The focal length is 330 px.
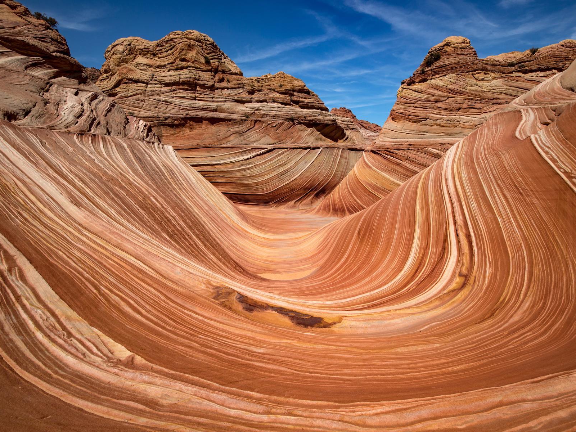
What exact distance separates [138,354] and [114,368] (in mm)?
111

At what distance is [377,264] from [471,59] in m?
8.10

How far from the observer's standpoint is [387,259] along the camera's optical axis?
115 inches

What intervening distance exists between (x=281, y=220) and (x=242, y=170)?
2.31 metres

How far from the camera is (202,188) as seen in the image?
16.3 feet

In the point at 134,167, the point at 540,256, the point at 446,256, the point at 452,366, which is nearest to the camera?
the point at 452,366

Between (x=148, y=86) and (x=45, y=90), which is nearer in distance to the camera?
(x=45, y=90)

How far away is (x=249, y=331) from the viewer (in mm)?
1617

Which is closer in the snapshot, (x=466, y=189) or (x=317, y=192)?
(x=466, y=189)

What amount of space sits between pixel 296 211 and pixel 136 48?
6628 millimetres

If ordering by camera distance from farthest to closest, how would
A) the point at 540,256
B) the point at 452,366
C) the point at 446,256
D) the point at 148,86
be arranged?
the point at 148,86 → the point at 446,256 → the point at 540,256 → the point at 452,366

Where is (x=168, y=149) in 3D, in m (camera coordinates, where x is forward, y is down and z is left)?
(5.37, -1.08, 1.93)

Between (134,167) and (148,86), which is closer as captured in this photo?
(134,167)

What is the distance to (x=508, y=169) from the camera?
263 cm

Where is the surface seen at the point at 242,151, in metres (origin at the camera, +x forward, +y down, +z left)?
(9.13, -1.79, 1.26)

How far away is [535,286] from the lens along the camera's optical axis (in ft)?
6.14

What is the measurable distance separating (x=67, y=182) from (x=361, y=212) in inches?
125

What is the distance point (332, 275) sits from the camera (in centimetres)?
328

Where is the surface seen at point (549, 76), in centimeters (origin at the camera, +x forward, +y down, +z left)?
(781, -335, -630)

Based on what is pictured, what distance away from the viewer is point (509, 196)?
242 cm

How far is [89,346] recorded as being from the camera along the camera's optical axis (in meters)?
1.16

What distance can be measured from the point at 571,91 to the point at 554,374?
390 centimetres

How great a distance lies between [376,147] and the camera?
331 inches
